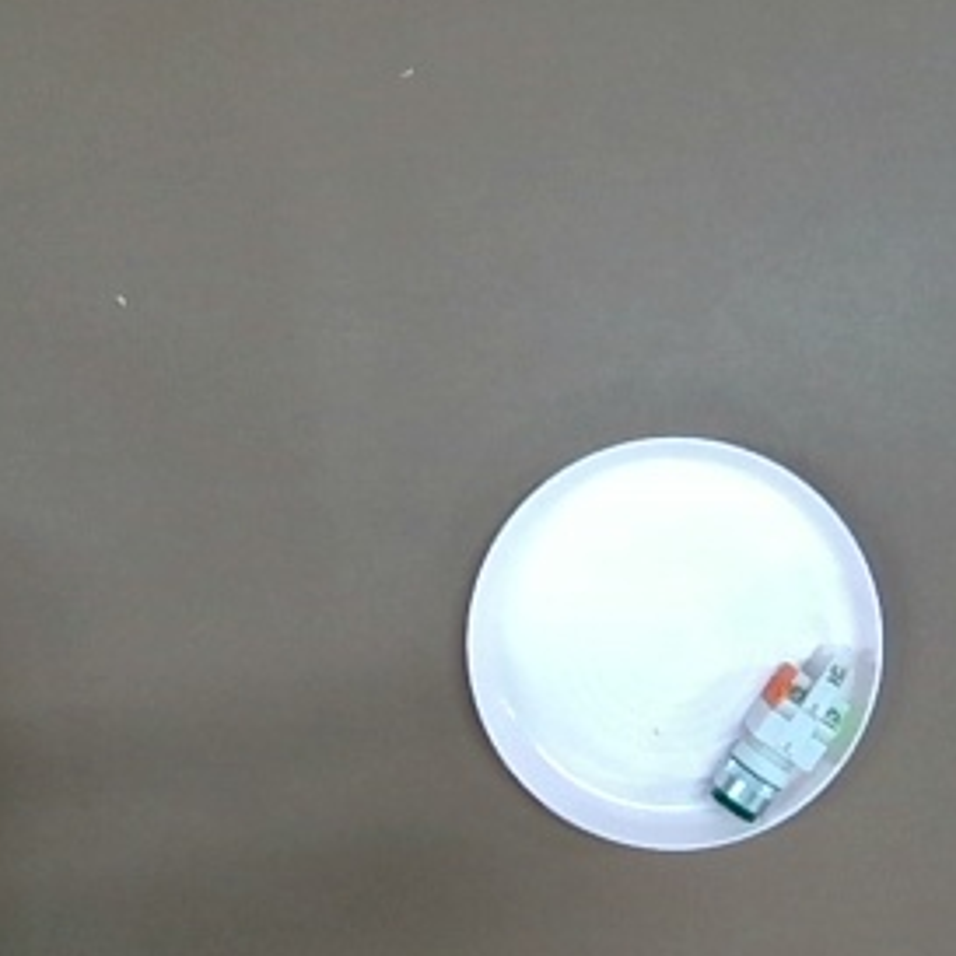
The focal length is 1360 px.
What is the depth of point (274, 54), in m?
0.617
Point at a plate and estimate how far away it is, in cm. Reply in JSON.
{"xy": [670, 569], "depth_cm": 61.8}
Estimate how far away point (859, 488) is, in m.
0.615
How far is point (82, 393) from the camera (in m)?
0.628
